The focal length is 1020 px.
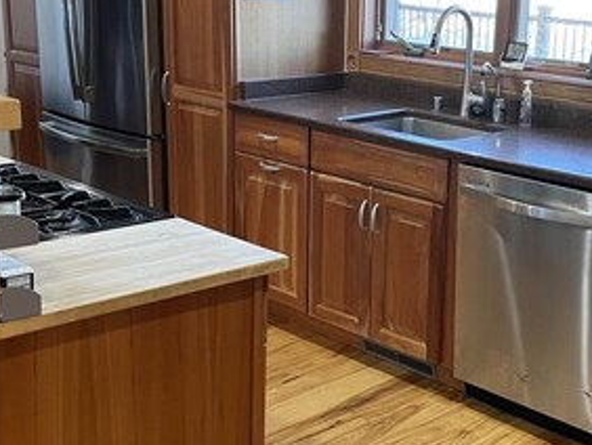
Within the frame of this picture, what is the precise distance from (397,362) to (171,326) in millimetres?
1898

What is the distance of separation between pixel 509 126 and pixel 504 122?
6 centimetres

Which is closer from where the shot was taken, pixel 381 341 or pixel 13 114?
pixel 13 114

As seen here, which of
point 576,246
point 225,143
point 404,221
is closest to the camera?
point 576,246

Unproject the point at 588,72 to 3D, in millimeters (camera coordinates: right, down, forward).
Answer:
(1022, -524, 3488)

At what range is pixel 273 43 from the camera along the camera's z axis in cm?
401

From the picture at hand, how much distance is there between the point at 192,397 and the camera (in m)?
1.96

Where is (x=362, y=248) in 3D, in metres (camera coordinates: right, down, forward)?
(0.23, 0.09, 3.54)

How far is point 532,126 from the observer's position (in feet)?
11.6

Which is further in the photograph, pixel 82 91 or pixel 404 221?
pixel 82 91

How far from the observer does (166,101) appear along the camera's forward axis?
13.8 feet

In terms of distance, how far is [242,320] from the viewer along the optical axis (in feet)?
6.54

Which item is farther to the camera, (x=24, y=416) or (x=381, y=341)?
(x=381, y=341)

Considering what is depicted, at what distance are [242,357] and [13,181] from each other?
69 centimetres

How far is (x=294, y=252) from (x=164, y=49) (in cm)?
103

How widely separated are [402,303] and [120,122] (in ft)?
5.27

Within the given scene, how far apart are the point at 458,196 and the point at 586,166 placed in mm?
428

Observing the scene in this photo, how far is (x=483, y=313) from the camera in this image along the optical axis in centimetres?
317

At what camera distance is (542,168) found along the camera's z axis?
2872mm

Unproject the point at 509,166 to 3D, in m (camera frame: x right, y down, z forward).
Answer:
(0.63, -0.16, 2.96)

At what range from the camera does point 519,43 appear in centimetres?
364

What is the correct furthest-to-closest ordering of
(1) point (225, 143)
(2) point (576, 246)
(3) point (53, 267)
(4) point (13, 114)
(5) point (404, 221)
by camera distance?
(1) point (225, 143), (5) point (404, 221), (2) point (576, 246), (3) point (53, 267), (4) point (13, 114)

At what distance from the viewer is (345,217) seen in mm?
3579
